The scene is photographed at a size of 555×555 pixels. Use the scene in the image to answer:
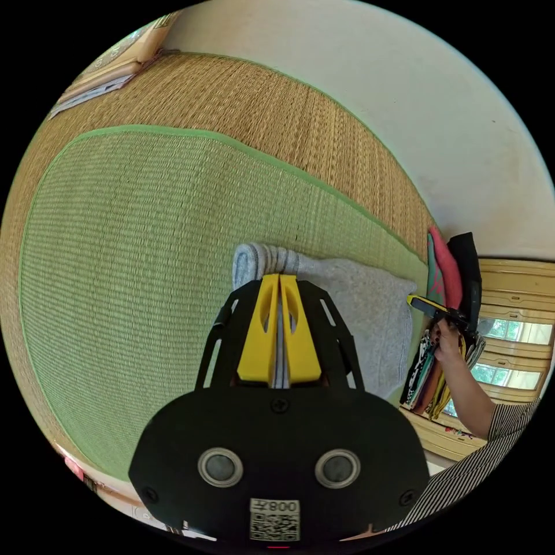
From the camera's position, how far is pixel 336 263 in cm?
22.0

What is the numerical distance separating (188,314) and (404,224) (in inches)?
21.62

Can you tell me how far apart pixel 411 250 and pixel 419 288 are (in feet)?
0.55

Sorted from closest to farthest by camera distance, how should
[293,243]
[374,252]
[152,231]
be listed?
[152,231] → [293,243] → [374,252]

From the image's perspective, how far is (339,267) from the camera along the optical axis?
221mm

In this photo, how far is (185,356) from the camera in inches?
6.08

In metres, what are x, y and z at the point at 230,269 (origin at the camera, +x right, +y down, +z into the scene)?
(-0.054, -0.016, 0.172)

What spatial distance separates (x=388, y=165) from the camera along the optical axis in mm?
318

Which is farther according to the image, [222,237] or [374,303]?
[374,303]

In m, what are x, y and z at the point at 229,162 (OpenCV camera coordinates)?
(-0.058, -0.141, 0.152)

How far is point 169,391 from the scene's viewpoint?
145mm

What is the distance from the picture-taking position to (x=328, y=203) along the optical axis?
0.22m

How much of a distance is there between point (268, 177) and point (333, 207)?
11.0 centimetres

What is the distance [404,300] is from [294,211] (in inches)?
13.76

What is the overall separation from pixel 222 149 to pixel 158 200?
95 mm

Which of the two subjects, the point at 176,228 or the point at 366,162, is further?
the point at 366,162

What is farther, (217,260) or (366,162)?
(366,162)

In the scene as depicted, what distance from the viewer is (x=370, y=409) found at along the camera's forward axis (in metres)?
0.04

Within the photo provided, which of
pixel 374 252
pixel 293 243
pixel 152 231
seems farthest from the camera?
pixel 374 252

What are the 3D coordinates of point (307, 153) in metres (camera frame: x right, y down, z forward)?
(0.044, -0.204, 0.203)

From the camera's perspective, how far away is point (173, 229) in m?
0.14

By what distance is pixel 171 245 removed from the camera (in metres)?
0.14

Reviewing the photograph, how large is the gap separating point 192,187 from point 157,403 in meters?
0.26
